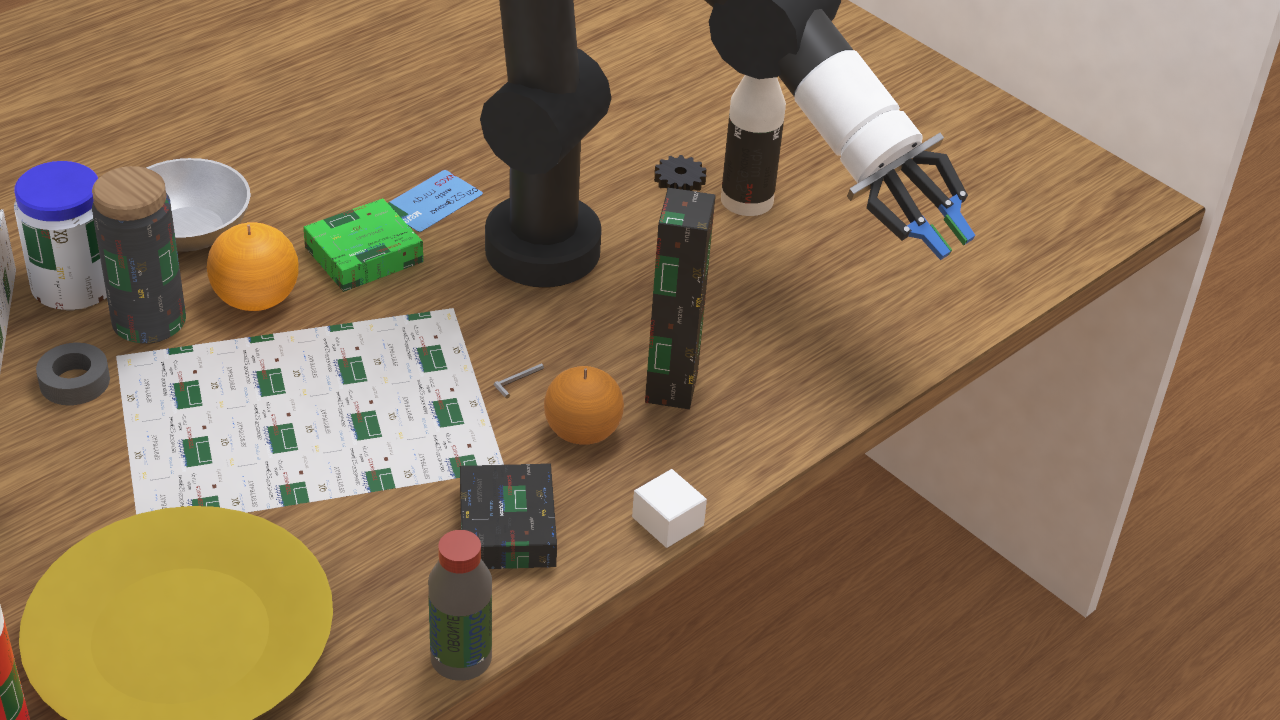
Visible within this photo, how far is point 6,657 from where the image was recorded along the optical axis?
130.0cm

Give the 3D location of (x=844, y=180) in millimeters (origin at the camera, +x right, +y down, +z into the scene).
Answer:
(203, -178, 1923)

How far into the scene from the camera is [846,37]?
211.7cm

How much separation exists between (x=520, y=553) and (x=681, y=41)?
2.553 feet

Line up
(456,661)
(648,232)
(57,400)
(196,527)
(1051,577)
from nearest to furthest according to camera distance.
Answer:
(456,661), (196,527), (57,400), (648,232), (1051,577)

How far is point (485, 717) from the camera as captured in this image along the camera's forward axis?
2171 millimetres

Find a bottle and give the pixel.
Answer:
[753,146]

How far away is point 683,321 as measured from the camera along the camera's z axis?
1.60 meters

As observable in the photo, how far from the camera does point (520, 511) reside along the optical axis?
1529 mm

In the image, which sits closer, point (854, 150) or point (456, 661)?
point (456, 661)

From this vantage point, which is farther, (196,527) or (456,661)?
(196,527)

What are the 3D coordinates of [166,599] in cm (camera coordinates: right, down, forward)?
(-36.0, 18.2, 147.4)

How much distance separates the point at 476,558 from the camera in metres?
1.37

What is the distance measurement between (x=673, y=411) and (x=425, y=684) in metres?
0.36

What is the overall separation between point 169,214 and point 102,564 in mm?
312

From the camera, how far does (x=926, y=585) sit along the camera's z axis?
7.719 ft

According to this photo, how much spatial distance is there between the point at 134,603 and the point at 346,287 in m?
0.40

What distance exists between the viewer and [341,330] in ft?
5.63

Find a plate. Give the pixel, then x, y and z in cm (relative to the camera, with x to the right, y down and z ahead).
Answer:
(176, 619), at (-34.9, 19.6, 146.0)
